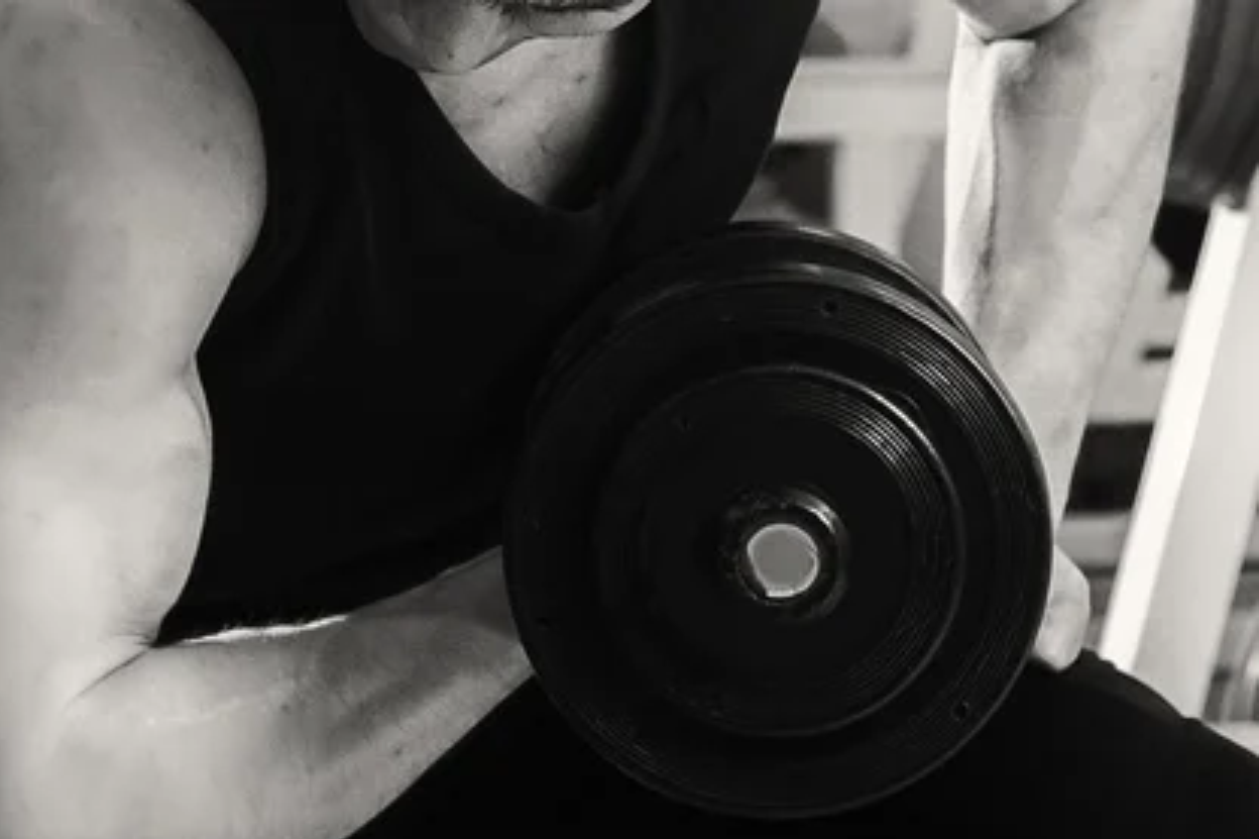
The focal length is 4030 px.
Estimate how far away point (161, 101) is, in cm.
150.7
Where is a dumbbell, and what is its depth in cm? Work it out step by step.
Pixel: (779, 528)
Endpoints: (749, 225), (803, 813)
Size in pixels = sqrt((803 - 749)^2 + (813 - 225)^2) = 590 px
Real size ≈ 22.0 cm
Distance from the camera = focal length * real size / size in pixels = 4030 * 22.0 / 590 = 150.3 cm
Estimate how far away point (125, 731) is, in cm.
152.5
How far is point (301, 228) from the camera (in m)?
1.567
